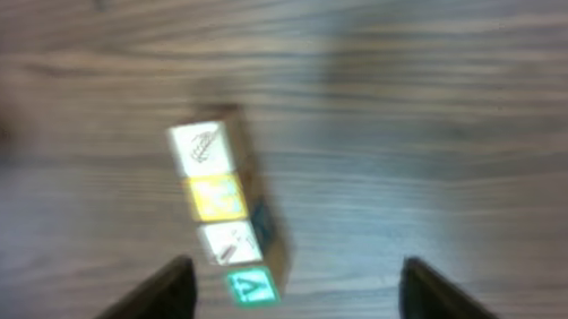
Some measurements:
When pixel [448, 166] and pixel [136, 307] are compared by distance to the camera, the closer is pixel [136, 307].
Behind pixel [335, 2], at a greater camera distance, sits pixel [307, 304], by 3.5 inches.
